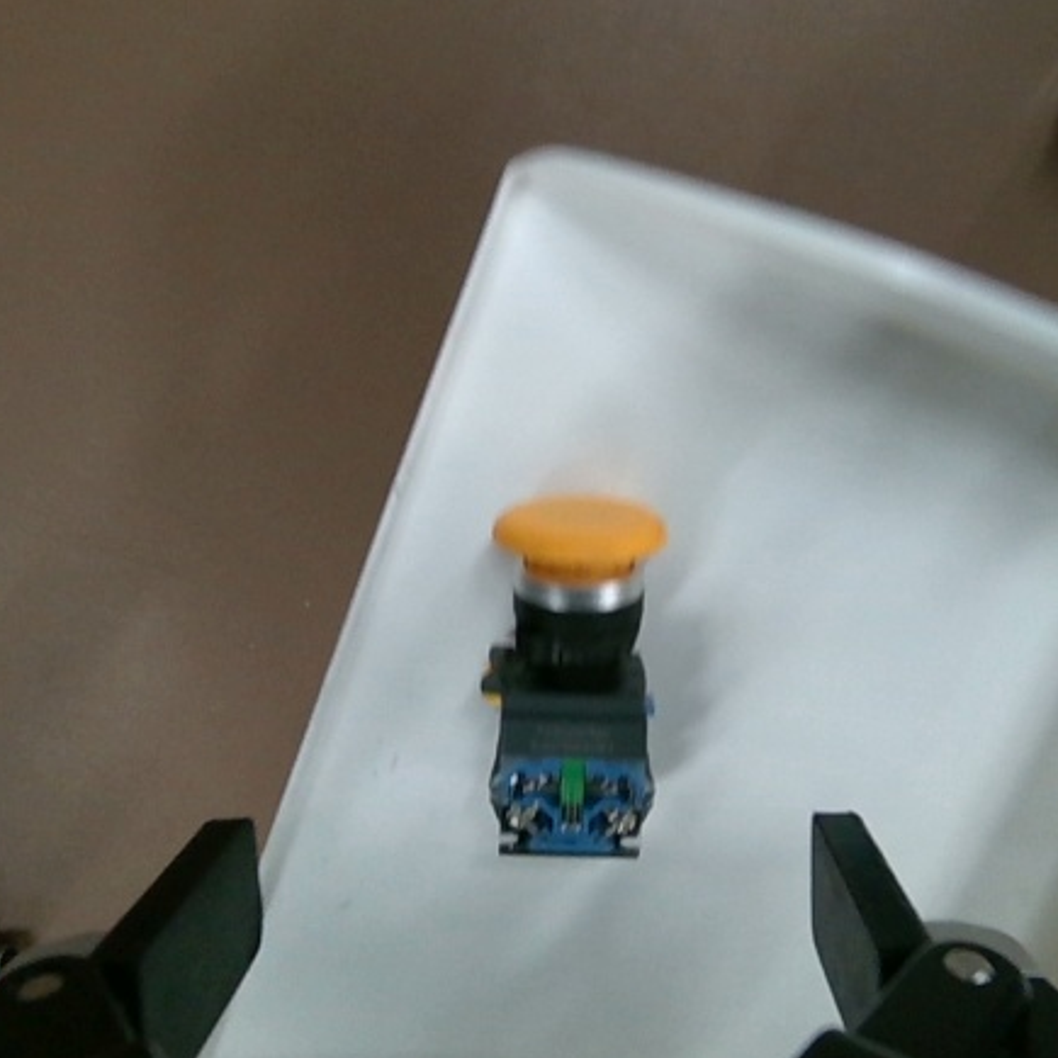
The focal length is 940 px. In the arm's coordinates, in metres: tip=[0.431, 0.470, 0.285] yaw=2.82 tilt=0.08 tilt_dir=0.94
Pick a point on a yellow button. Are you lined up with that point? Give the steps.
Yellow button: pixel (572, 682)
Going straight down, the gripper lands at: (563, 631)
Gap right in the picture ≈ 0.002 m
Gap up in the picture ≈ -0.015 m
Picture right, in the arm's axes = (cos(yaw), sin(yaw)) = (cos(2.82), sin(2.82)) = (-0.949, 0.316)
Picture up, in the arm's axes = (-sin(yaw), cos(yaw)) = (-0.316, -0.949)
Move = gap right × picture right + gap up × picture up = 0.002 × (-0.949, 0.316) + (-0.015) × (-0.316, -0.949) = (0.003, 0.015) m
New position = tip + move = (0.431, 0.470) + (0.003, 0.015) = (0.434, 0.485) m
Length of the move = √(0.003² + 0.015²) = 0.015 m
Lined up (within 0.02 m)? 0.015 < 0.02, so yes
